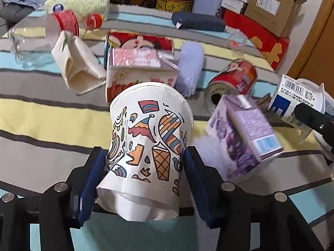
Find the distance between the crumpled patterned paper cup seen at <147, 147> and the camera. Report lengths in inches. 3.7 in
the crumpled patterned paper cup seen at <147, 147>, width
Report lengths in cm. 4.3 cm
